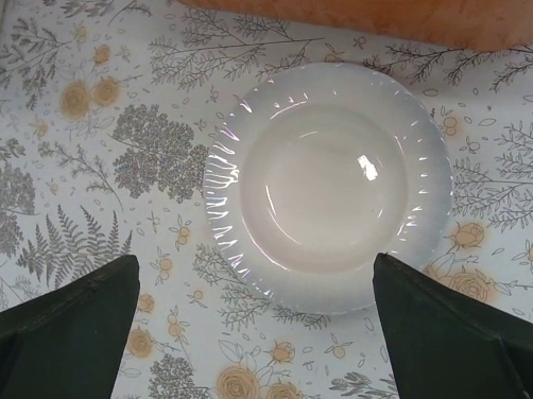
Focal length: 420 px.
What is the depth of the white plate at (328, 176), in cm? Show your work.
True size: about 17.9 cm
Opposite edges: (227, 259), (427, 112)
Size in the image = sqrt((427 - 227)^2 + (259 - 112)^2) = 248 px
Depth = focal length * true size / size in the image = 420 * 17.9 / 248 = 30.3 cm
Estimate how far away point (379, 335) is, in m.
0.321
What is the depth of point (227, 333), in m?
0.366
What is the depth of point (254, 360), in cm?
35.7
